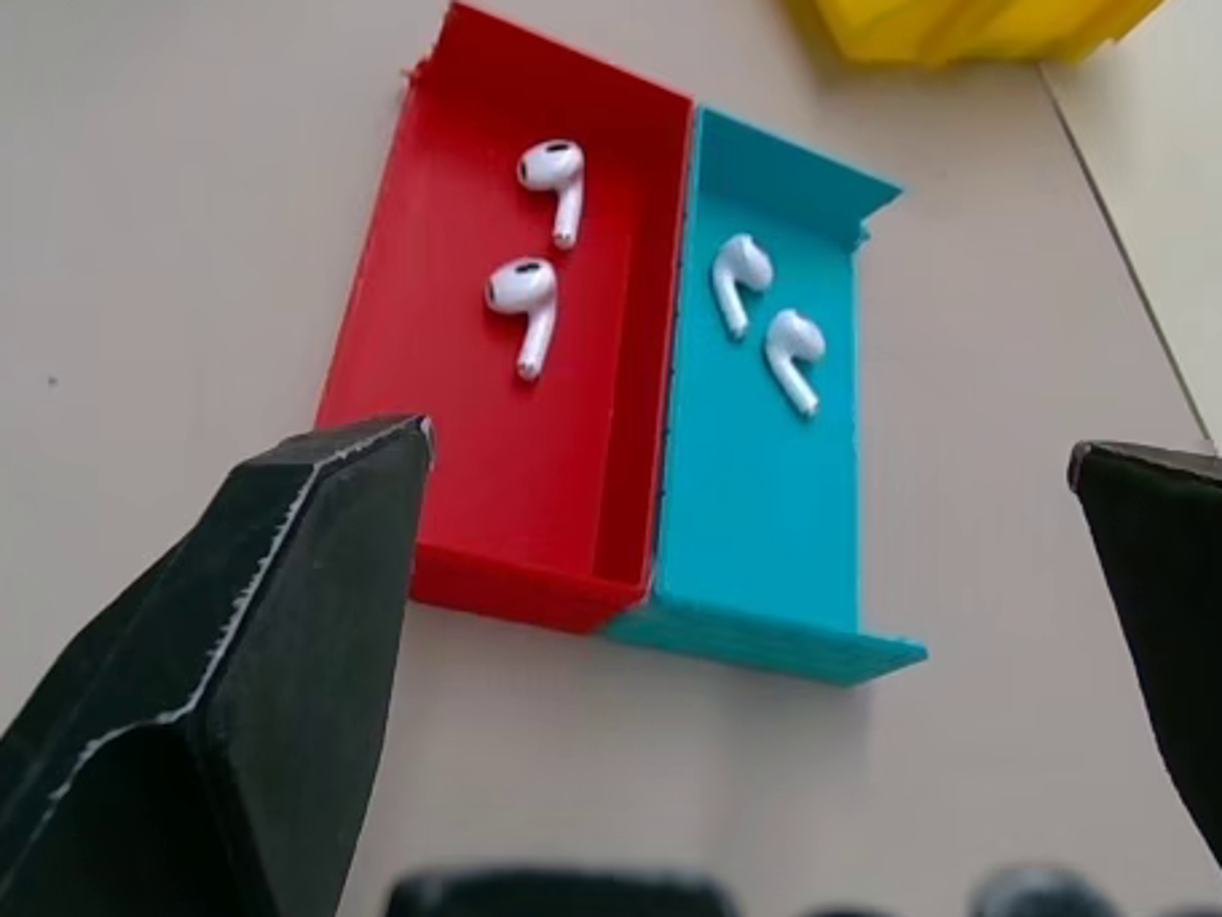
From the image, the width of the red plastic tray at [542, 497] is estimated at eight centimetres.
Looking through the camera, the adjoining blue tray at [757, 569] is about twenty-eight centimetres away.
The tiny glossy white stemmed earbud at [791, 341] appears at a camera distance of thirty-one centimetres.
